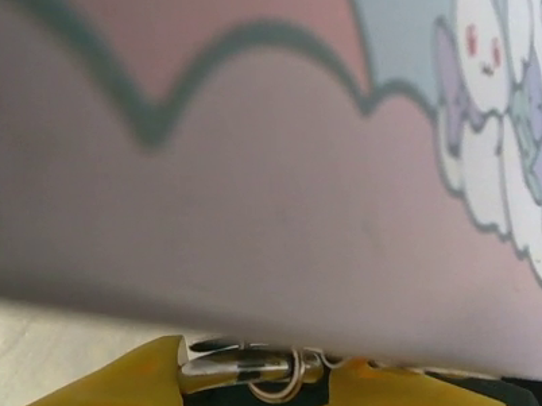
the surface at x=159, y=355 distance from the surface at x=407, y=399 (mm)	38
depth at the surface at x=37, y=351 (mm)	139
the surface at x=407, y=399 depth value (mm)	73
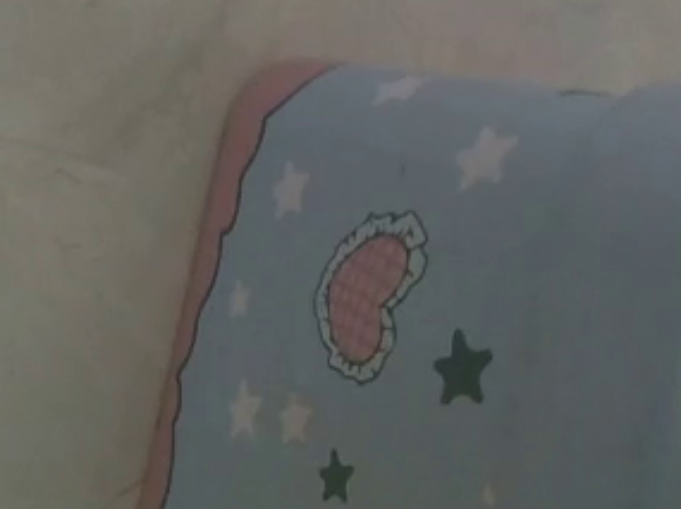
the surface at x=514, y=416 distance from the surface at x=180, y=187 (mm)	60
depth at the surface at x=309, y=491 (mm)	101
the surface at x=572, y=25 depth value (mm)	158
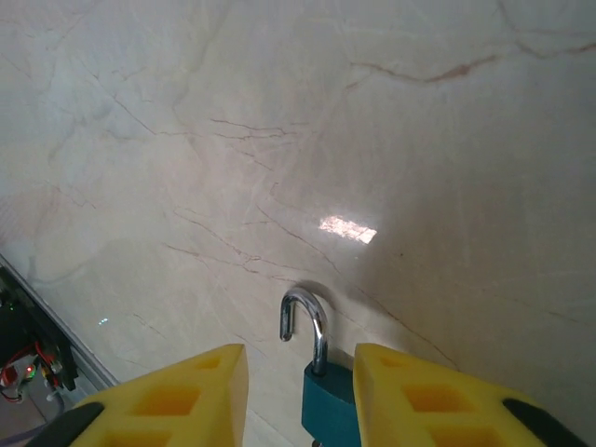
the surface at x=314, y=196 distance from the surface at x=223, y=316 (mm)	77
depth at the surface at x=158, y=143 (mm)	142
the surface at x=371, y=234 depth value (mm)	93
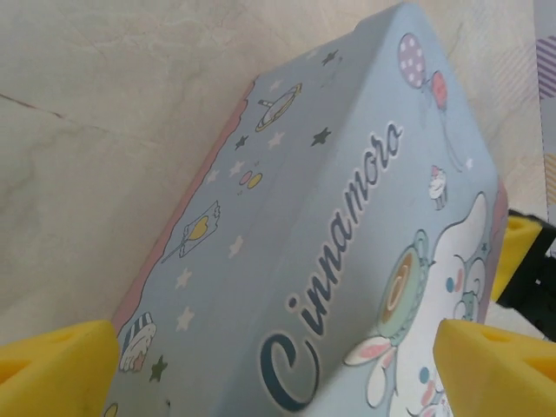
the surface at x=519, y=199 distance from the surface at x=411, y=260 (mm)	417
depth at the surface at x=432, y=343 (mm)	118
the surface at x=519, y=270 depth value (mm)	215
